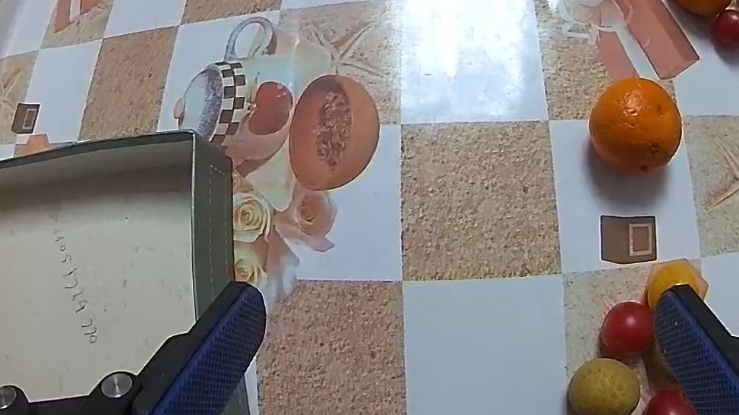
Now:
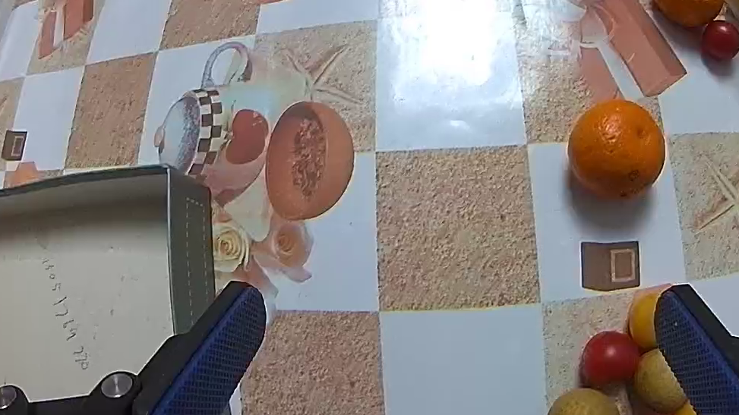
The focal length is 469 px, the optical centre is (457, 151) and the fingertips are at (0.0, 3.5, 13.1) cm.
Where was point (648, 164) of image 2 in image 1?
[668, 139]
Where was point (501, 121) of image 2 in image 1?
[524, 97]
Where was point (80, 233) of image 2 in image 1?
[94, 203]
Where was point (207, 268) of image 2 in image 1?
[227, 238]
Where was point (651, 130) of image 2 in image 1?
[669, 108]
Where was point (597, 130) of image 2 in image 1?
[619, 105]
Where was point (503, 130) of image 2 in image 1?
[526, 106]
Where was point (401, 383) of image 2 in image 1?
[422, 354]
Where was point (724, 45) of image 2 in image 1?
[735, 33]
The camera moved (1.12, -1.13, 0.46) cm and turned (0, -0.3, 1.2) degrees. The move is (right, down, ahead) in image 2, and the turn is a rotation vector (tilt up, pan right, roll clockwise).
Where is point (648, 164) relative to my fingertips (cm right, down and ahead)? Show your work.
In image 1: (668, 139)
Lens distortion: too large to triangulate
Estimated depth ~ 16.2 cm
Right of the camera ~ 7.0 cm
Down from the camera ~ 0.5 cm
From the fingertips = (right, down, depth) - fingertips = (7.0, 0.5, 16.2) - (0.0, 3.5, 13.1) = (7.0, -3.0, 3.1) cm
Between the fingers? no
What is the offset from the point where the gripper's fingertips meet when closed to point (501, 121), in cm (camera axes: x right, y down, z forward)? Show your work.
In image 1: (524, 97)
Lens distortion: small
Without the rotation = (524, 97) rotated by (0, 0.3, -1.2) degrees = (525, 96)
Shift in y = 96 - 121 = -25 px
Pixels from centre = 96 - 151 = -55 px
Depth = (focal length * move down - pixels from centre * move ahead) / shift = (469 * (-1.13) - (-55) * 0.46) / (-25) = (-529.97 - (-25.3)) / (-25) = -504.67 / (-25) = 20.2 cm
Right of the camera = (x - centre x) * depth / focal length = (501 - 457) * 20.2 / 469 = 1.9 cm
Down from the camera = (y - centre y) * depth / focal length = (121 - 151) * 20.2 / 469 = -1.3 cm
From the fingertips = (right, down, depth) - fingertips = (1.9, -1.3, 20.2) - (0.0, 3.5, 13.1) = (1.9, -4.8, 7.1) cm
Between the fingers? no
